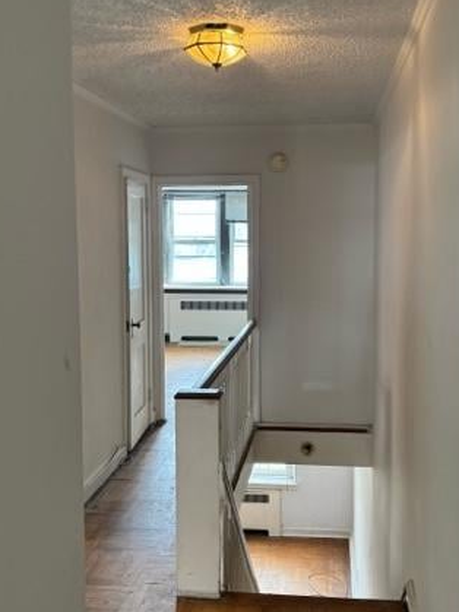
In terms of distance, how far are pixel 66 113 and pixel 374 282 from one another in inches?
158

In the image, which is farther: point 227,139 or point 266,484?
point 266,484

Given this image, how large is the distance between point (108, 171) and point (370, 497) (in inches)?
138

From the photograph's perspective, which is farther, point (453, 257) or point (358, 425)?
point (358, 425)

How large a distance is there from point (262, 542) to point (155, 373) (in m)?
3.79

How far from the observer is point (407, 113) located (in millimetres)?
2875

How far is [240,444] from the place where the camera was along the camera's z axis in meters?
4.32

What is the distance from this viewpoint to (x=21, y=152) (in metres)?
0.81

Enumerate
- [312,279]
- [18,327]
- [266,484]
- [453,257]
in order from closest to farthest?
[18,327]
[453,257]
[312,279]
[266,484]

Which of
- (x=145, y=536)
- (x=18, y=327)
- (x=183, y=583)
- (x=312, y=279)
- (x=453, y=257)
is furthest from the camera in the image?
(x=312, y=279)

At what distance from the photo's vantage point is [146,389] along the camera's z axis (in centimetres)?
497

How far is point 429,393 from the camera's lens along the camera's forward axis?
2.31 metres

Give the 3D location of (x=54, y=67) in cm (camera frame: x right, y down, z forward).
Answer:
(-27, -36, 91)

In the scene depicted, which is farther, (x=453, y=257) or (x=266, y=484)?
(x=266, y=484)

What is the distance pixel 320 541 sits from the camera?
7.75 m

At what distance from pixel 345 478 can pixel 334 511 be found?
0.51m

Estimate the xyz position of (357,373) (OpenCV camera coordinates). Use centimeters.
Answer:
(107, 56, 491)

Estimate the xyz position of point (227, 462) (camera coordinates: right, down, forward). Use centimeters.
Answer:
(-1, 95, 362)

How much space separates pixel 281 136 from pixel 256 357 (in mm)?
1840

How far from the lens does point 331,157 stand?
4.76m

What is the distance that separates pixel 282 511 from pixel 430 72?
6697 millimetres

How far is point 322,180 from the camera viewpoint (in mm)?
4782

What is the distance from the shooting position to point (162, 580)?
9.46ft
